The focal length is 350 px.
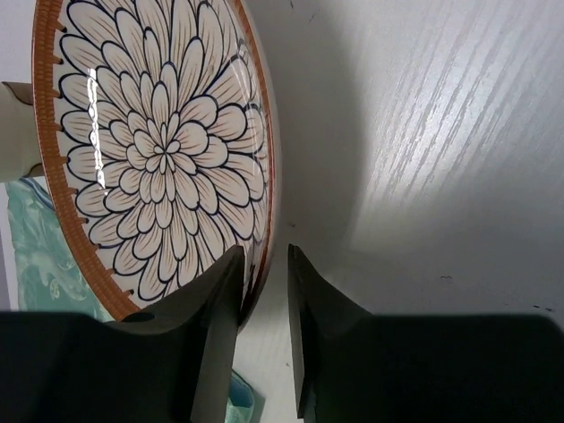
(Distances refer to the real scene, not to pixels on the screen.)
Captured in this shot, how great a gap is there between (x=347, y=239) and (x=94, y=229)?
17.4cm

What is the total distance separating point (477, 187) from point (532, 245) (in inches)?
0.88

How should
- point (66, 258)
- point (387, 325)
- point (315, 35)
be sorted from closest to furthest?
point (387, 325)
point (315, 35)
point (66, 258)

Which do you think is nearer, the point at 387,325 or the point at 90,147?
the point at 387,325

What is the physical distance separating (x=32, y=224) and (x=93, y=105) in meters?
0.255

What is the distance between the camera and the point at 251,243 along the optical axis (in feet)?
0.534

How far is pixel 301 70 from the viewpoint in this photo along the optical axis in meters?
0.138

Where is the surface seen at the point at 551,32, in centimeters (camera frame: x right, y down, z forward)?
(6.9, -4.6, 9.0)

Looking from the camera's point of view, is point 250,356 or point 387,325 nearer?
point 387,325

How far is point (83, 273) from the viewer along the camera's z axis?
8.80 inches

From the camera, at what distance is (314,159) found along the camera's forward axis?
143mm

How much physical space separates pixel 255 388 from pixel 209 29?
0.187 m

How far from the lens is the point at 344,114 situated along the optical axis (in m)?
0.131

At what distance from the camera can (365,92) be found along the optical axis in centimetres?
12.4

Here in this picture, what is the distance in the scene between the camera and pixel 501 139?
0.331 ft

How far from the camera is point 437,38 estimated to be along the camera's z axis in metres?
0.106

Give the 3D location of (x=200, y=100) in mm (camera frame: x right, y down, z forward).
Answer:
(-39, -53, 168)

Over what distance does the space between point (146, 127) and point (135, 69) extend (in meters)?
0.031

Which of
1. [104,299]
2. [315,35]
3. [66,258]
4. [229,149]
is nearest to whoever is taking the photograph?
[315,35]

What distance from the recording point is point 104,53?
0.197 meters

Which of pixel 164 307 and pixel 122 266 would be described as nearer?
pixel 164 307

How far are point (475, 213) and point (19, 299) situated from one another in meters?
0.590

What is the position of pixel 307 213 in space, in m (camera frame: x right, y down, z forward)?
(0.011, 0.001, 0.150)
